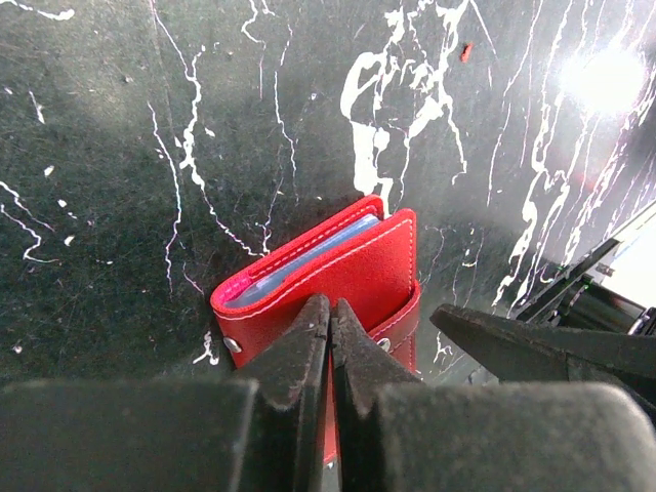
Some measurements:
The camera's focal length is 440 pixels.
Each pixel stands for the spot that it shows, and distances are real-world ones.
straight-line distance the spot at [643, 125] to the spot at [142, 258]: 40.0 centimeters.
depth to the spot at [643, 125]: 35.4 centimeters.
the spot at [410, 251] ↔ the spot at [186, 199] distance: 8.4 centimeters.
